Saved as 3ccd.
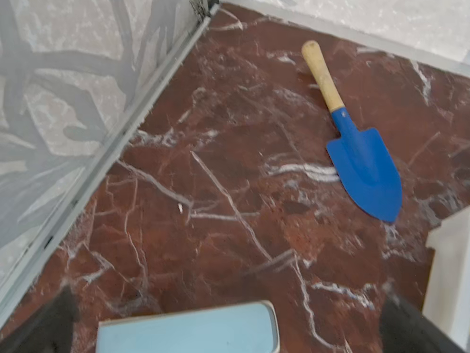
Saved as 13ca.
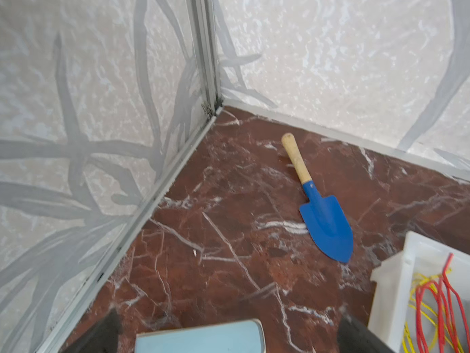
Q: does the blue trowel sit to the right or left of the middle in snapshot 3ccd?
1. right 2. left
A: 1.
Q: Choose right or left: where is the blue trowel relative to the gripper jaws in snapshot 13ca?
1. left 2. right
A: 2.
